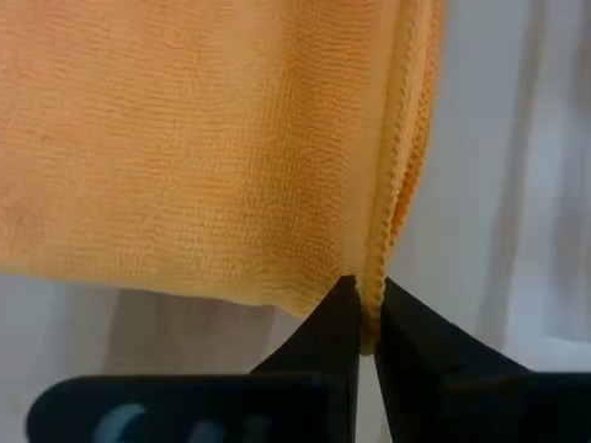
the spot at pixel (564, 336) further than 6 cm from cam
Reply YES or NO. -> YES
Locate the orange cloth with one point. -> (161, 135)
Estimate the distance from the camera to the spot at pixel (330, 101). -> 12.0 cm
